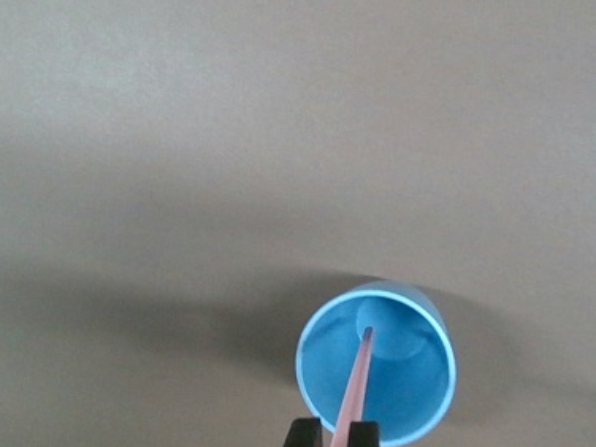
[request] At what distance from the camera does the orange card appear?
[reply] I don't see an orange card.
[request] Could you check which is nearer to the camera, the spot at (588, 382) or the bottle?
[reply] The camera can't see the bottle from here.
